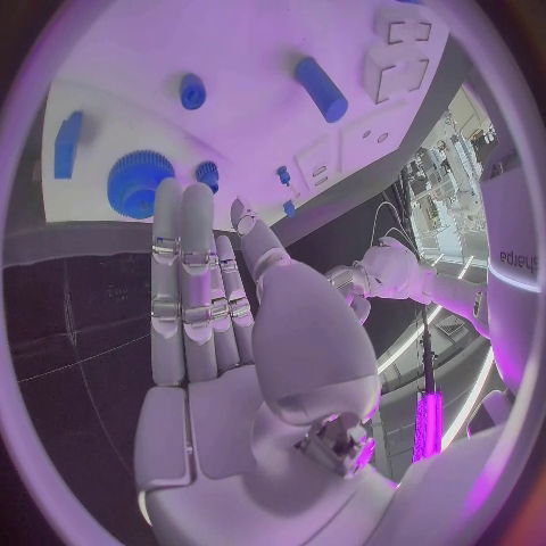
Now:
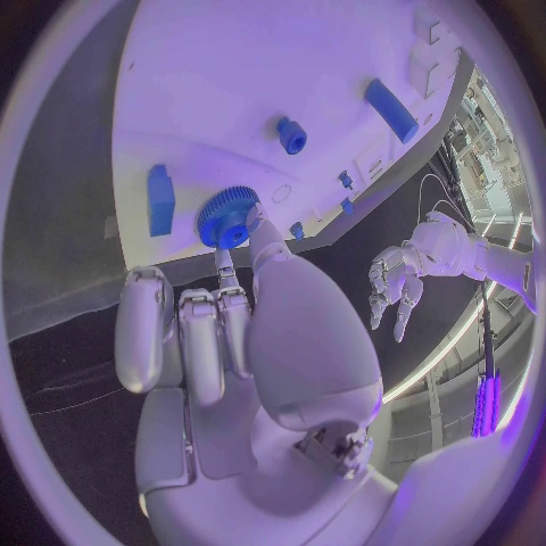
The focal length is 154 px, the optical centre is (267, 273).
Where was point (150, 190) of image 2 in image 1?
moved
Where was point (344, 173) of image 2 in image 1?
[282, 168]
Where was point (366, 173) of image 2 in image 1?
[310, 177]
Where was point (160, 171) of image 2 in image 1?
[77, 117]
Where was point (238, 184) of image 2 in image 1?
[150, 149]
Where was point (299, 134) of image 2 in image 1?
[195, 86]
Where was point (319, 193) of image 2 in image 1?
[253, 184]
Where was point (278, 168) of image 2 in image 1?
[196, 138]
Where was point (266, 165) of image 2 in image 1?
[183, 131]
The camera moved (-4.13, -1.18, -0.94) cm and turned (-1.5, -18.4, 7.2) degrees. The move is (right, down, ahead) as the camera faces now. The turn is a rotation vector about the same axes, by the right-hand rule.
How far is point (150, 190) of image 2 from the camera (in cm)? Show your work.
In image 1: it moved, so can't triangulate
Depth by eye ≈ 5.5 cm
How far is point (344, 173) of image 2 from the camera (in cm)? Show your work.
In image 1: (282, 168)
Lens distortion: too large to triangulate
Depth by eye ≈ 17.5 cm
